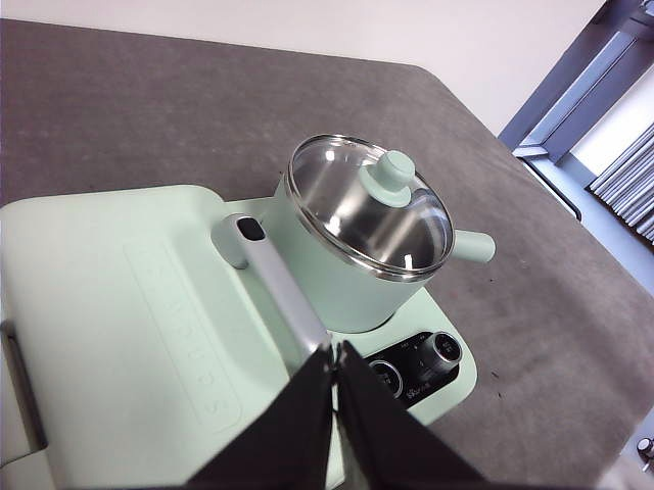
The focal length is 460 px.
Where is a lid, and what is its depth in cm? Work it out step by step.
Location: (360, 196)
Endpoints: (290, 163), (451, 246)
Span in pixels = sqrt((451 - 290)^2 + (246 - 163)^2) = 181 px
Actual span ≈ 15.4 cm
Distance from the camera = focal length * actual span / span in pixels = 460 * 15.4 / 181 = 39.1 cm
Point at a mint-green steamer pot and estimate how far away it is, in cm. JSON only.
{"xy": [341, 245], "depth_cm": 33.5}
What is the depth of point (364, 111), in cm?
81.0
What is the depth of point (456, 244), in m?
0.46
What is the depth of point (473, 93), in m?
1.30
